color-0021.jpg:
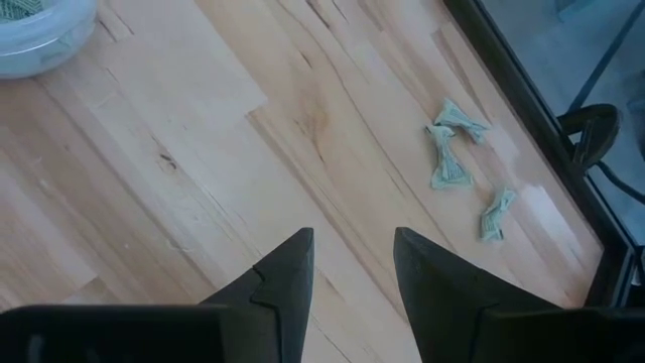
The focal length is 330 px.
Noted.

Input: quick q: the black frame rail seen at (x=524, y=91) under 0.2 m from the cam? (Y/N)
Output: N
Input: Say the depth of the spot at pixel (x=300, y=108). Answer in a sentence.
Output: In camera coordinates, the spot at pixel (x=300, y=108) has a depth of 0.222 m.
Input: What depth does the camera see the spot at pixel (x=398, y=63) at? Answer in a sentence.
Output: Looking through the camera, the spot at pixel (x=398, y=63) is about 0.273 m away.
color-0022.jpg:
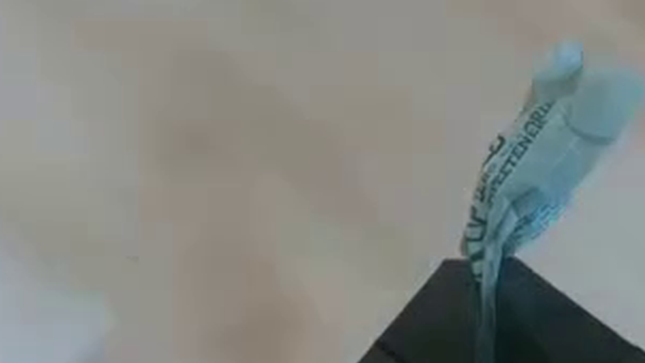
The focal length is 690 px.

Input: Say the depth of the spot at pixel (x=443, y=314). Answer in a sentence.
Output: The camera sees the spot at pixel (x=443, y=314) at a depth of 0.082 m.
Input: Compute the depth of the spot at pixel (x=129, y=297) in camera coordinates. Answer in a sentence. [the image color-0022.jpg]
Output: The spot at pixel (x=129, y=297) has a depth from the camera of 0.172 m.
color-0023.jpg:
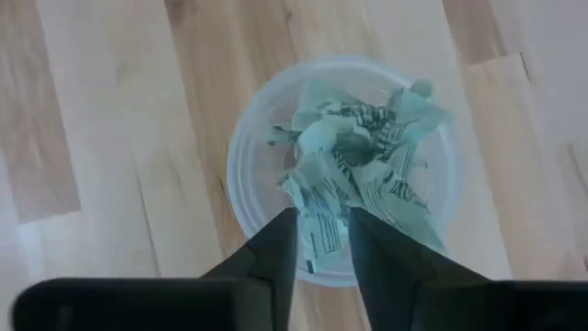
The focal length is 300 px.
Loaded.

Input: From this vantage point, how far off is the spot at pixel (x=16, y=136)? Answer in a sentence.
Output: Relative to the camera, the spot at pixel (x=16, y=136) sits at a depth of 0.202 m.
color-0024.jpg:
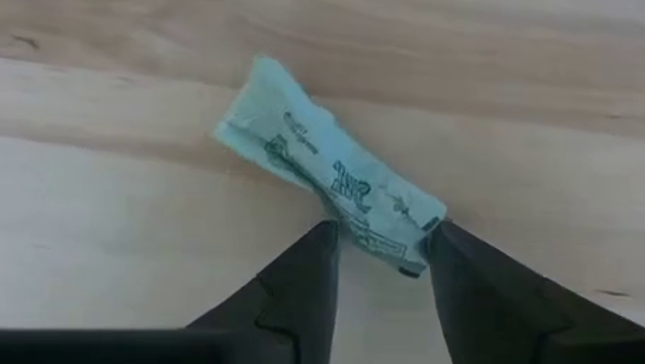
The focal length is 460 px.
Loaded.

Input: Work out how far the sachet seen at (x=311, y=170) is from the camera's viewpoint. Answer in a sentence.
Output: The depth of the sachet seen at (x=311, y=170) is 0.102 m.
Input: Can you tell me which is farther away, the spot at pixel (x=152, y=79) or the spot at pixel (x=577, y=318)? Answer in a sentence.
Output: Of the spot at pixel (x=152, y=79) and the spot at pixel (x=577, y=318), the one farther from the camera is the spot at pixel (x=152, y=79).
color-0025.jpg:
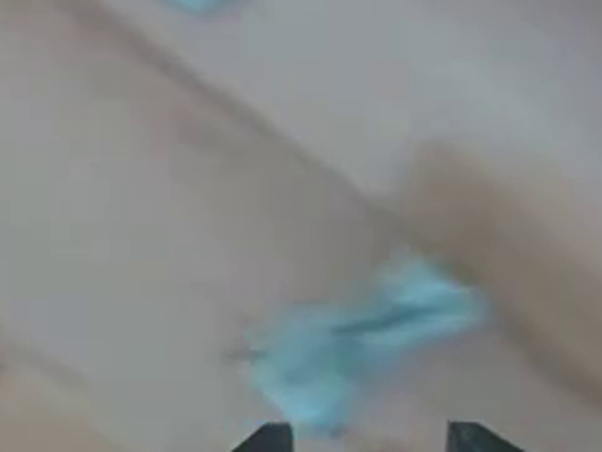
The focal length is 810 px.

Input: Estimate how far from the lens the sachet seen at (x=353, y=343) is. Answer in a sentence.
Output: Looking through the camera, the sachet seen at (x=353, y=343) is about 0.203 m away.
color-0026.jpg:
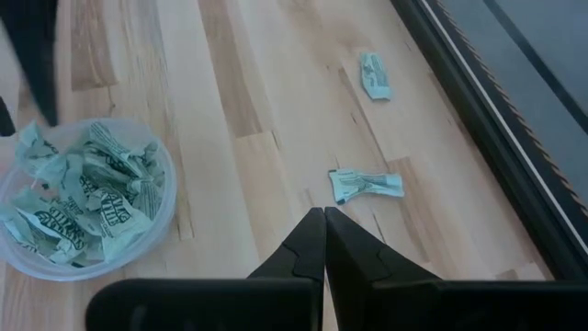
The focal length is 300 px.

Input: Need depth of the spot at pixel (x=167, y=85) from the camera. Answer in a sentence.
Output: The distance from the camera to the spot at pixel (x=167, y=85) is 0.284 m.
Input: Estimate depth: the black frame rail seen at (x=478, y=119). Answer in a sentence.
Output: Looking through the camera, the black frame rail seen at (x=478, y=119) is about 0.280 m away.
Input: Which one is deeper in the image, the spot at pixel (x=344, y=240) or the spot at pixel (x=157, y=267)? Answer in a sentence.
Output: Of the pair the spot at pixel (x=157, y=267) and the spot at pixel (x=344, y=240), the one farther out is the spot at pixel (x=157, y=267).
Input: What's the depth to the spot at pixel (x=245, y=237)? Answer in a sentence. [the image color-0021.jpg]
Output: The scene depth at the spot at pixel (x=245, y=237) is 0.187 m.
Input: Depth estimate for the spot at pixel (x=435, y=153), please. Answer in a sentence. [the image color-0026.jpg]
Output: By my estimate, the spot at pixel (x=435, y=153) is 0.278 m from the camera.
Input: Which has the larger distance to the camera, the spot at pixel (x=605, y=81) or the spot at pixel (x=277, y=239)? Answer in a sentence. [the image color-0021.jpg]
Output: Of the spot at pixel (x=605, y=81) and the spot at pixel (x=277, y=239), the more distant from the viewpoint is the spot at pixel (x=605, y=81).
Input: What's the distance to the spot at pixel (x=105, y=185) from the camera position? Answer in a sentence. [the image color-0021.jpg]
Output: The photo places the spot at pixel (x=105, y=185) at a depth of 0.161 m.
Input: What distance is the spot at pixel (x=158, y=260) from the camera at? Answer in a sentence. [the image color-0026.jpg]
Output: The spot at pixel (x=158, y=260) sits 0.221 m from the camera.
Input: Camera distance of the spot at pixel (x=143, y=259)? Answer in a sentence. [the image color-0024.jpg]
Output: Measured from the camera, the spot at pixel (x=143, y=259) is 0.114 m away.
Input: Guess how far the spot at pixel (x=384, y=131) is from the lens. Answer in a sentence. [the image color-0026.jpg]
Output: The camera is separated from the spot at pixel (x=384, y=131) by 0.283 m.
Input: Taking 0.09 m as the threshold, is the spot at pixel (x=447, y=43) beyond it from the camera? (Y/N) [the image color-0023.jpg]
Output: Y
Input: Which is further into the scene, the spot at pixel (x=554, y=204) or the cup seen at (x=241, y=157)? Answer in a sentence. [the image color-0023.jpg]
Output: Of the spot at pixel (x=554, y=204) and the cup seen at (x=241, y=157), the one with the larger depth is the spot at pixel (x=554, y=204).
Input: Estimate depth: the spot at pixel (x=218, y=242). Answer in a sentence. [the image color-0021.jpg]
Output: In camera coordinates, the spot at pixel (x=218, y=242) has a depth of 0.179 m.
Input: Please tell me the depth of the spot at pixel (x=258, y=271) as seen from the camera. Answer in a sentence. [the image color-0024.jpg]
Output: The distance from the camera to the spot at pixel (x=258, y=271) is 0.114 m.
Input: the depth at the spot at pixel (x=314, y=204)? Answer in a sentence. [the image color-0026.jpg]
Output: The spot at pixel (x=314, y=204) appears at a camera distance of 0.249 m.
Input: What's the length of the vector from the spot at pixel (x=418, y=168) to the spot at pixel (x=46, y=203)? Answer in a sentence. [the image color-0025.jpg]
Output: In the real scene, the spot at pixel (x=418, y=168) and the spot at pixel (x=46, y=203) are separated by 0.102 m, point to point.
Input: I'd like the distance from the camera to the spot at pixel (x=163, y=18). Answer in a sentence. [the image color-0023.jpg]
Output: The estimated depth of the spot at pixel (x=163, y=18) from the camera is 0.197 m.
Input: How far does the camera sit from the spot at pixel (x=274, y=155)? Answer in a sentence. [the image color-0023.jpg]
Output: The camera is separated from the spot at pixel (x=274, y=155) by 0.162 m.
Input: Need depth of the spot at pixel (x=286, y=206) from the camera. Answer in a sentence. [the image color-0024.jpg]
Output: The spot at pixel (x=286, y=206) sits 0.111 m from the camera.
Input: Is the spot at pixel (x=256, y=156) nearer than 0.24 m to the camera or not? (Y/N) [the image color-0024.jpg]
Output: Y
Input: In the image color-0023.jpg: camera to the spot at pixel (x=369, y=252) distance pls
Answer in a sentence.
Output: The camera is separated from the spot at pixel (x=369, y=252) by 0.083 m.
